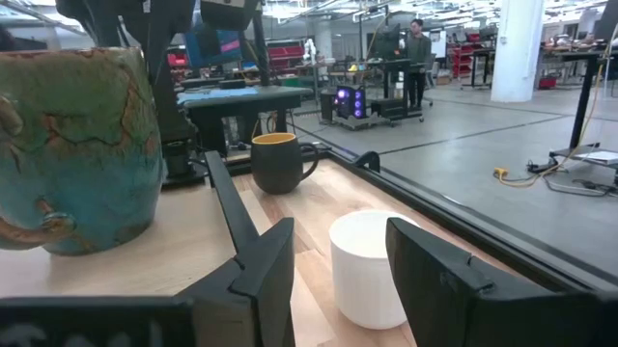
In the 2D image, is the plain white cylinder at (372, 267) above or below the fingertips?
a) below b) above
a)
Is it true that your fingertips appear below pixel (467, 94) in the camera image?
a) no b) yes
b)
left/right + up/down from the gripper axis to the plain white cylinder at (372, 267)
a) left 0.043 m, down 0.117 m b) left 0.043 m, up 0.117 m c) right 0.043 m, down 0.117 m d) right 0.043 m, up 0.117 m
c)
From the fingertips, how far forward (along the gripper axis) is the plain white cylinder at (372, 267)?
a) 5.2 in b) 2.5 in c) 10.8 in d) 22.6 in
a)
